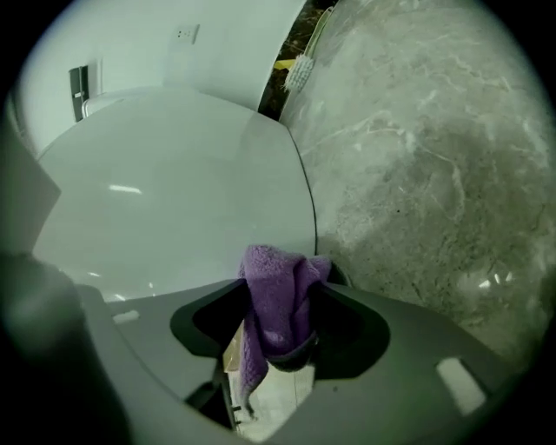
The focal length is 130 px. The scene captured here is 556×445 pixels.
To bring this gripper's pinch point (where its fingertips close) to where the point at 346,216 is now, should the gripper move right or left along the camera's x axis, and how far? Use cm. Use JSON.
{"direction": "right", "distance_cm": 7.3}

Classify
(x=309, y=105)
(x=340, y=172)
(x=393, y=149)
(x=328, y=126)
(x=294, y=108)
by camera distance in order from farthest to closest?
(x=294, y=108)
(x=309, y=105)
(x=328, y=126)
(x=340, y=172)
(x=393, y=149)

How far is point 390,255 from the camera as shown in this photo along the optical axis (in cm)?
7.2

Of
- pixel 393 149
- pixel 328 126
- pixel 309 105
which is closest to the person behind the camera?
pixel 393 149

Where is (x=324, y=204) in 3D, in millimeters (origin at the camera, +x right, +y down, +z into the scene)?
(56, -17, 153)

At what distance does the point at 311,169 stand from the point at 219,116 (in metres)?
0.217

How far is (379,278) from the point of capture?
76 millimetres

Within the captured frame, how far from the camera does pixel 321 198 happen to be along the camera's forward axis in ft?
0.526

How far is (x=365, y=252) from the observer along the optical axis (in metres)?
0.092

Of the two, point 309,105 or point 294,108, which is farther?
point 294,108

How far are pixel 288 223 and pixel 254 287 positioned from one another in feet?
0.286

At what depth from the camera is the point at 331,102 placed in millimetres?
157

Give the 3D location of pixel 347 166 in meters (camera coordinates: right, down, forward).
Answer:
(0.074, -0.055, 0.123)

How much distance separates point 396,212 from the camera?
0.073 m

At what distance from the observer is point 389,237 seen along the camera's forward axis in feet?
0.247

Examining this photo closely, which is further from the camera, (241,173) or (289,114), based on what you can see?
(289,114)

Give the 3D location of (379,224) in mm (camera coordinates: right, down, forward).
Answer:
(77, 5, 85)

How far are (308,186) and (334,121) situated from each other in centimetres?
10.2

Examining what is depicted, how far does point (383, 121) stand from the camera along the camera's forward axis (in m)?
0.081

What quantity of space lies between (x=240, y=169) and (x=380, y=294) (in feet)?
0.637

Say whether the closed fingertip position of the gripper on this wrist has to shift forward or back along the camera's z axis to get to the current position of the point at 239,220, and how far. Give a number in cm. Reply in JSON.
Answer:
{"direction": "forward", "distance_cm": 2.7}

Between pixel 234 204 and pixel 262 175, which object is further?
pixel 262 175

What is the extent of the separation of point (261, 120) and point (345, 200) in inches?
12.10

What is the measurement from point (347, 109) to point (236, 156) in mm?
161

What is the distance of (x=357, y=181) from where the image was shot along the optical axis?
11.0 cm

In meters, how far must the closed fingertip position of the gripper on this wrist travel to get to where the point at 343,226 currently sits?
0.085

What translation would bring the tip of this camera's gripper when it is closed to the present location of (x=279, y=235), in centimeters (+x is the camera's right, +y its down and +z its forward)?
(0.9, -3.4, 3.7)
